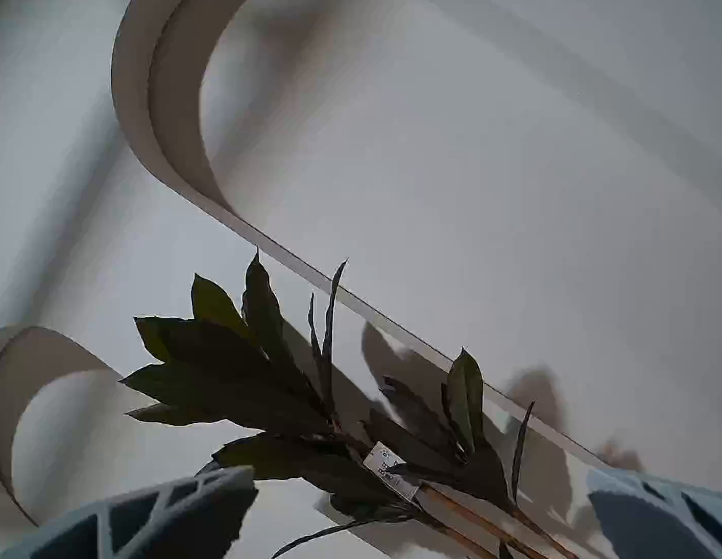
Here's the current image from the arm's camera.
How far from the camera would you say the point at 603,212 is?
1281 millimeters.
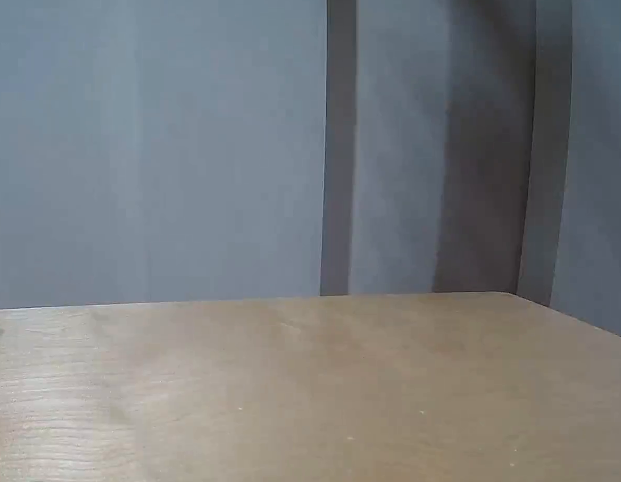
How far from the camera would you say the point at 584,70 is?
1674 millimeters.
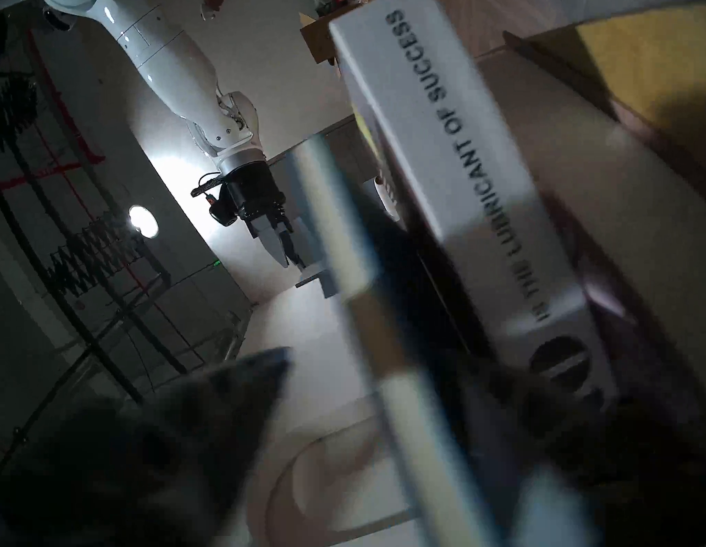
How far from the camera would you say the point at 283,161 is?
3806 millimeters.
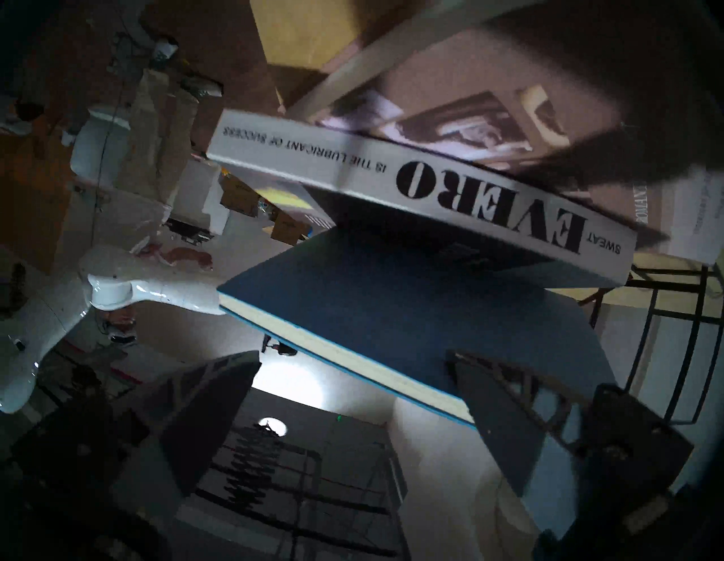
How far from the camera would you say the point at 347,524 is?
3849 millimeters.
